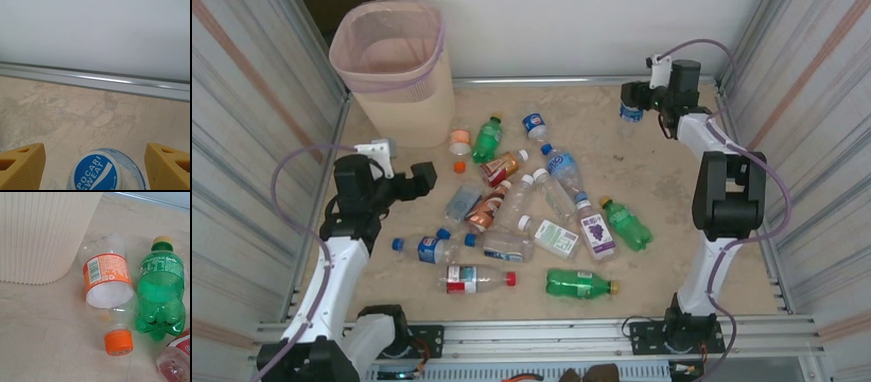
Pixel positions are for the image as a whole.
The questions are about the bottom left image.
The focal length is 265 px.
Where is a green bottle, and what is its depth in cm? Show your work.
Pixel: (161, 286)
Edge pixels: (136, 288), (184, 288)
Size in pixels = 184 - 136 = 48 px
True size ≈ 6.0 cm
Depth = focal length * true size / size in pixels = 265 * 6.0 / 48 = 33.1 cm
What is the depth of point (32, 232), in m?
0.256
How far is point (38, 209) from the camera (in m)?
0.231
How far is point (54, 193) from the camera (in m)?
0.219
